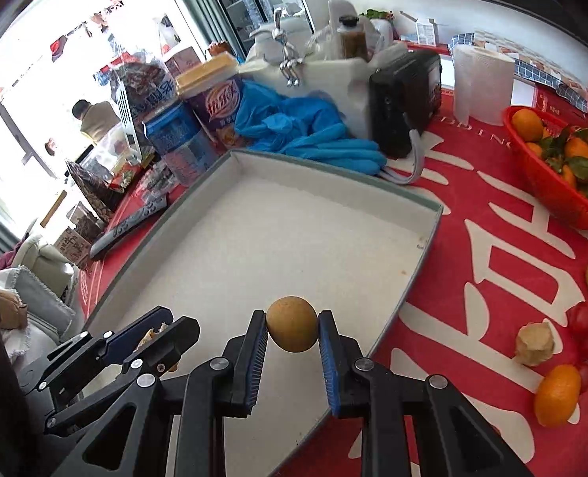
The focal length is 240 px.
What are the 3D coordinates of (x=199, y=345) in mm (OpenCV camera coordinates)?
(-67, 75, 152)

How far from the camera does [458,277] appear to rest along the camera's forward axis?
0.429ft

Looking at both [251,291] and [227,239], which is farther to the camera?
[227,239]

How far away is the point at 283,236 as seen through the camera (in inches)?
7.41

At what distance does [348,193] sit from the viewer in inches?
6.90

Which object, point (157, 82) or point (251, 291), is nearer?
point (251, 291)

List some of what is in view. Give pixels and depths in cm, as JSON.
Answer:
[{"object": "red cloth", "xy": [488, 230], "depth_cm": 14.1}, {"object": "round brown fruit", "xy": [292, 324], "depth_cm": 10.3}]

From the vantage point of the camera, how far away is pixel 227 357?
83 millimetres

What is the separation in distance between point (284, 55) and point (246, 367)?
24.7 cm

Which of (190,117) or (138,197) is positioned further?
(138,197)

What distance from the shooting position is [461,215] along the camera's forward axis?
156mm

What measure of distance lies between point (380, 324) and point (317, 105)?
7.79 inches

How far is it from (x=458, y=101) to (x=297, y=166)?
23.0 centimetres

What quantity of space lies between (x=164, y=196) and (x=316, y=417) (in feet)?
0.970

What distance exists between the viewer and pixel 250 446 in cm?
10.1

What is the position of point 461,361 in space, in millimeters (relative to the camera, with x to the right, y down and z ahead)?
(95, 67, 101)

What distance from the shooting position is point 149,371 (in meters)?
0.089

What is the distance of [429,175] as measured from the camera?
18.9cm
